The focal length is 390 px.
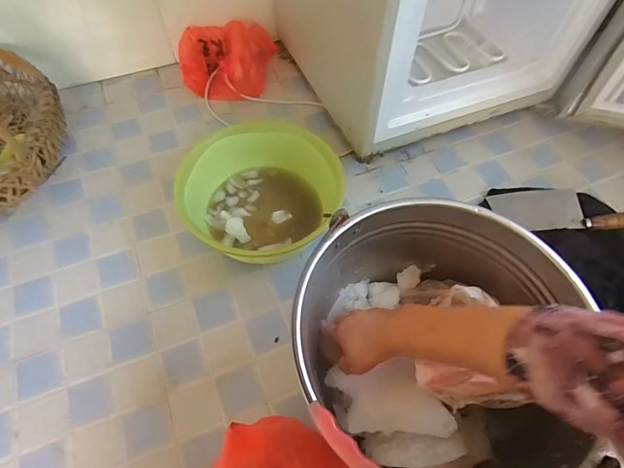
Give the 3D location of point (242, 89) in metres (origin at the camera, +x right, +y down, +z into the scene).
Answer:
(-0.173, -0.363, 0.969)

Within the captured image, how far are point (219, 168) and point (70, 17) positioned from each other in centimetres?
57.9

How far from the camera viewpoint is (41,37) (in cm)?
93.0

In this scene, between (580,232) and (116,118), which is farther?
(116,118)

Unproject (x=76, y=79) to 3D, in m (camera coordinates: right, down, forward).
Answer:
(-0.608, -0.400, 0.998)

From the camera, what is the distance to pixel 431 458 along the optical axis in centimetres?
39.6

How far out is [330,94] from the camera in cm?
118.4

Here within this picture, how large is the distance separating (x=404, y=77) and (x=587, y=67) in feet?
1.437

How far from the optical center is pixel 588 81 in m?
0.821

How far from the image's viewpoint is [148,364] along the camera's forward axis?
63.7 cm

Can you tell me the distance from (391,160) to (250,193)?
0.339 meters

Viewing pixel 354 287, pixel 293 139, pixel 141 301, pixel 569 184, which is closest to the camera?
pixel 354 287

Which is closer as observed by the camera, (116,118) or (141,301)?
(141,301)

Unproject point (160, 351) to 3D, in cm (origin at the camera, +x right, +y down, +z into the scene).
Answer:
(-25.5, 19.8, 65.1)

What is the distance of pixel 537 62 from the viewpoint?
2.771 feet

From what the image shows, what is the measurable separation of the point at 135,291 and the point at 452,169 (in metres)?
0.708

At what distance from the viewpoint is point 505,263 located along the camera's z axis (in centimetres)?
49.7

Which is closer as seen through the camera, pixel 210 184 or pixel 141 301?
pixel 141 301

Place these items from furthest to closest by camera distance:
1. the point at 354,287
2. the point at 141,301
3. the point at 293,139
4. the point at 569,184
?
the point at 569,184 > the point at 293,139 > the point at 141,301 > the point at 354,287

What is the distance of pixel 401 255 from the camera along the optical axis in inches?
23.26

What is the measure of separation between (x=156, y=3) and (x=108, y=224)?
60.4 centimetres

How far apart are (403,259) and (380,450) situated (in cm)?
27.0

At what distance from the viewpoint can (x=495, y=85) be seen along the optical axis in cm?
90.3
